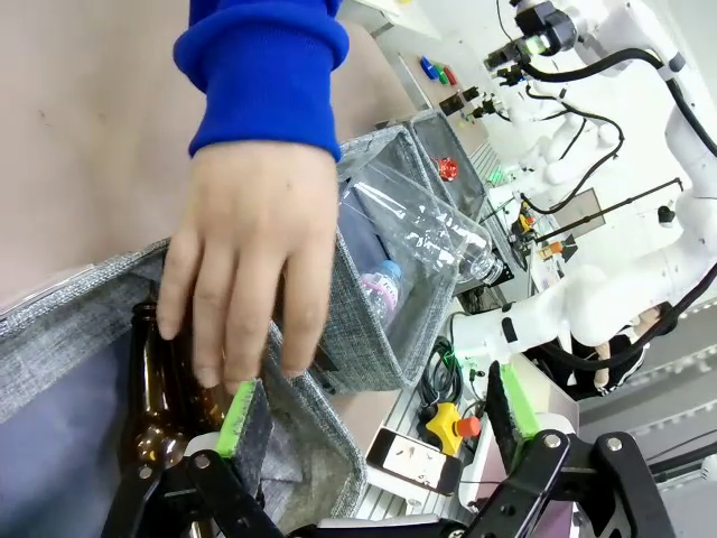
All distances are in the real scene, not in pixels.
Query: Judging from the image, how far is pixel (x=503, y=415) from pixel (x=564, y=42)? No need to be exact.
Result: 64 centimetres.
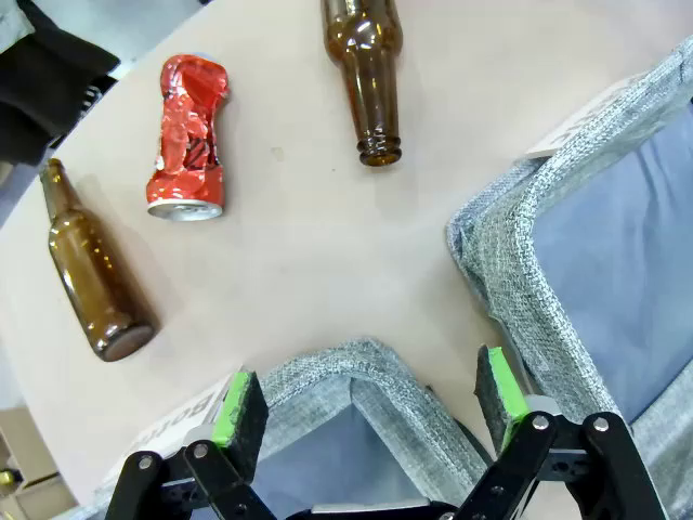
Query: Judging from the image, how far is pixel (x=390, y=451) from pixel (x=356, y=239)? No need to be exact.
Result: 14 centimetres.
